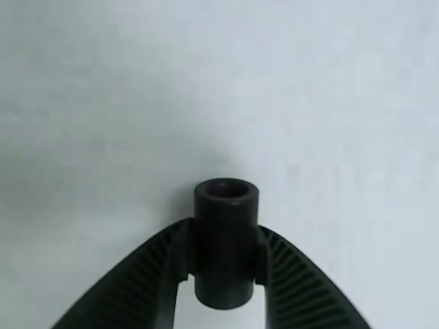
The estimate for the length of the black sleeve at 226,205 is 4.1 centimeters.
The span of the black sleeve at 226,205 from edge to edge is 2.0 centimeters.
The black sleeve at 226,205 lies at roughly 11.0 centimeters from the camera.
